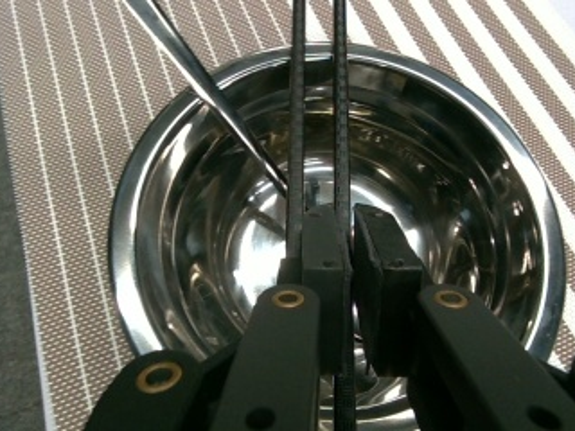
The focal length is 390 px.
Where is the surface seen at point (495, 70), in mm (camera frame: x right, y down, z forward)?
(113, -79, 204)

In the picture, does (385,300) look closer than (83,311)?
Yes

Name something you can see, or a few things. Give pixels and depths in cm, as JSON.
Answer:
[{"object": "silver rod", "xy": [203, 85], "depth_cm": 12.9}]

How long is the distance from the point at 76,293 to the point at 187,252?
56 millimetres

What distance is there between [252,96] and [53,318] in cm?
11.5

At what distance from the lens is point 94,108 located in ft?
0.62

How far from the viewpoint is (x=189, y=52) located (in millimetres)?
127

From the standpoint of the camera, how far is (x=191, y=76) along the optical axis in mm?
128

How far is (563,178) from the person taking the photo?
18.1 centimetres

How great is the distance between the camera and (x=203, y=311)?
0.13 metres

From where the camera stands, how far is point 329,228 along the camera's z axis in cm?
9.2

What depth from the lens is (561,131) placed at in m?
0.19

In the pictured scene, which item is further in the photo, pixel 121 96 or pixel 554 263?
pixel 121 96

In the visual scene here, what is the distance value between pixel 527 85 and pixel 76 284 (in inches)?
9.38

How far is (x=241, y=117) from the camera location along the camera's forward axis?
136mm

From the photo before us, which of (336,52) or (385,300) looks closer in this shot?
(385,300)

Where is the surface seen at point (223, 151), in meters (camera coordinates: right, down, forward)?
(-0.023, -0.023, 0.144)

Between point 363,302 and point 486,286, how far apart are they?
68 mm
